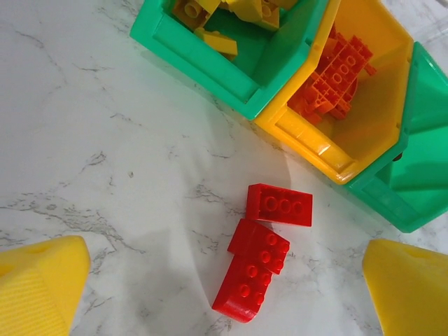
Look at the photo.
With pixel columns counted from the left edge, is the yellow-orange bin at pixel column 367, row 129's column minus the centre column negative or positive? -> positive
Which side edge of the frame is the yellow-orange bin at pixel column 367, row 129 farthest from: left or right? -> left
